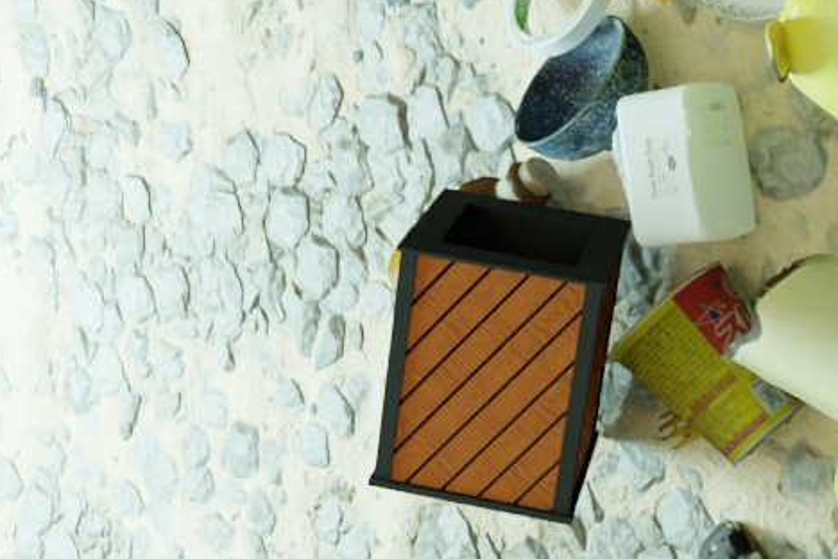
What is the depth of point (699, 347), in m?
1.064
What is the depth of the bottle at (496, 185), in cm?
124.5
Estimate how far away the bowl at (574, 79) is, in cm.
117.2
